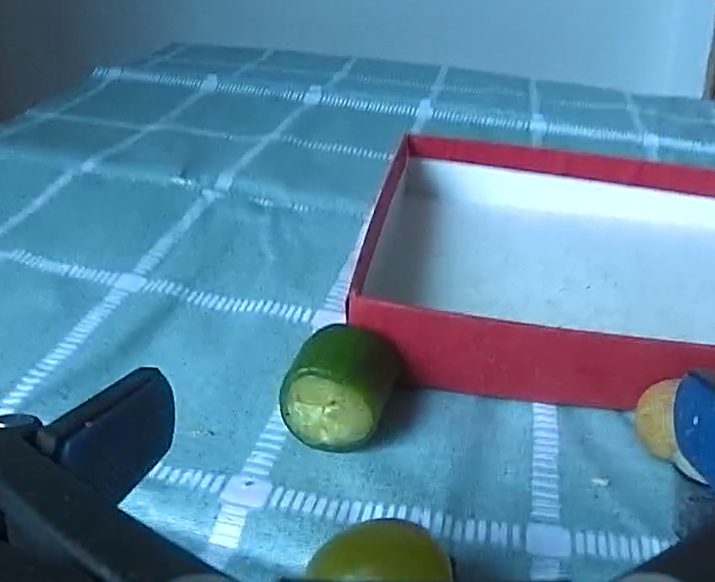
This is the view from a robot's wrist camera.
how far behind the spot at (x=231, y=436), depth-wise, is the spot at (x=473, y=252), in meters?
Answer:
About 0.118 metres.
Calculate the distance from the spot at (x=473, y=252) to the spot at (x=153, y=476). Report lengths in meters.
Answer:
About 0.197 metres.
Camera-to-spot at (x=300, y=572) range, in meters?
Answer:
About 0.196 metres.
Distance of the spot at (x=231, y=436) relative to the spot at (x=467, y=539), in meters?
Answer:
About 0.083 metres.
